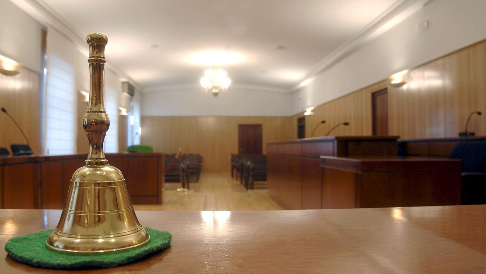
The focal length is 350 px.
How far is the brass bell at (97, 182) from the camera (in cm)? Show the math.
Edge pixels: (105, 34), (64, 250)
Physical span ≈ 31.4 cm
Span in the image = √((105 − 64)² + (250 − 34)²) = 220 px
Distance from the camera = focal length × physical span ÷ span in the image = 350 × 31.4 ÷ 220 = 50.0 cm
